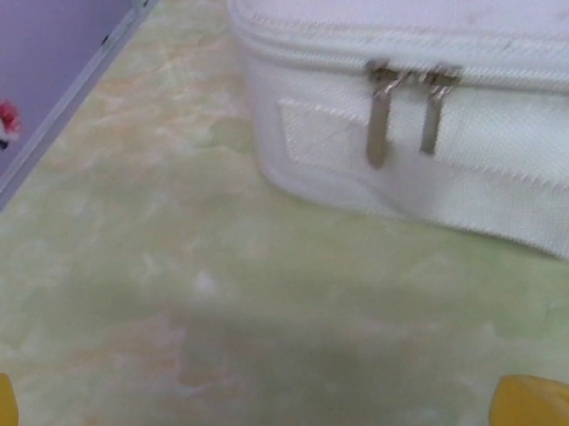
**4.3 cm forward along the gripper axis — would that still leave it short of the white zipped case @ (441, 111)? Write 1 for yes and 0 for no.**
1

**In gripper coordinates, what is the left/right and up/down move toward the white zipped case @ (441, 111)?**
right by 6.0 cm, then up by 2.8 cm

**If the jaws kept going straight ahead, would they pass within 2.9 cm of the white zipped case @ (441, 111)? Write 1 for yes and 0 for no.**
0

